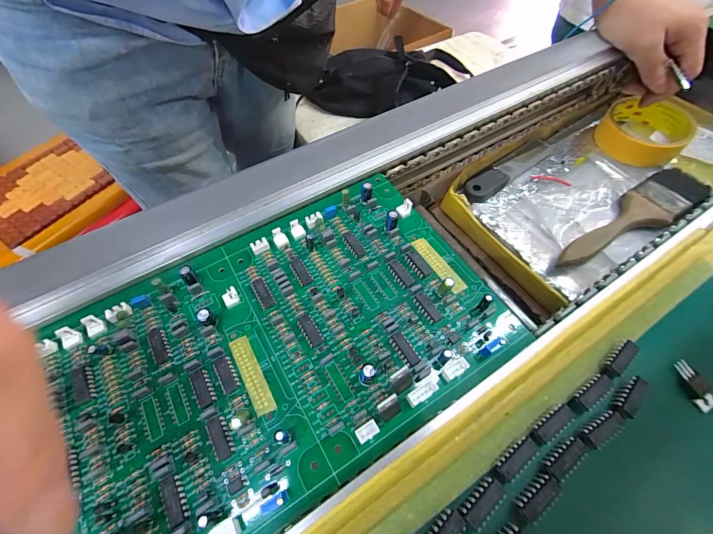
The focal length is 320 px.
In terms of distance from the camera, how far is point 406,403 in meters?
0.16

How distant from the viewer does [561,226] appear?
31.1 centimetres

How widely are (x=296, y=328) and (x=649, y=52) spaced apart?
399 mm

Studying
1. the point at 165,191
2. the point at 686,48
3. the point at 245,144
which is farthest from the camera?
the point at 245,144

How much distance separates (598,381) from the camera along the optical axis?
0.14 m

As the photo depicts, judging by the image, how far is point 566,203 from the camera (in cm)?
32.3

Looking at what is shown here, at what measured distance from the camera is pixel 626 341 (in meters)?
0.15

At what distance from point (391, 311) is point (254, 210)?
111 millimetres

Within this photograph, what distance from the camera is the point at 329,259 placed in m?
0.20

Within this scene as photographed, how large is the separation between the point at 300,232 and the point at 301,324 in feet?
0.21

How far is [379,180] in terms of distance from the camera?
0.24 metres

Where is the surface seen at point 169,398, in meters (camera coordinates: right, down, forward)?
(-0.093, 0.065, 0.160)

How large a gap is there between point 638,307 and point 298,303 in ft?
0.60

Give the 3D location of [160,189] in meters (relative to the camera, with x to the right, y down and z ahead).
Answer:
(-0.265, -0.105, 0.433)

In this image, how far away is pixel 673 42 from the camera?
295 mm

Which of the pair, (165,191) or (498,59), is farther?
(498,59)

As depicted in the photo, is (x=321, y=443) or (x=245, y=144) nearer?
(x=321, y=443)

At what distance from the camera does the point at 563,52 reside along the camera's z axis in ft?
1.02

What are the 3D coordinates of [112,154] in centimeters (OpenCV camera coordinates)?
(-28.1, -13.0, 37.0)

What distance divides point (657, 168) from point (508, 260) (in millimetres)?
216

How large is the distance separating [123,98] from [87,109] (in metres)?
0.03

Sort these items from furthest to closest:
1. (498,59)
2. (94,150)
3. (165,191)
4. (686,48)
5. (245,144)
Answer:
1. (498,59)
2. (245,144)
3. (165,191)
4. (94,150)
5. (686,48)
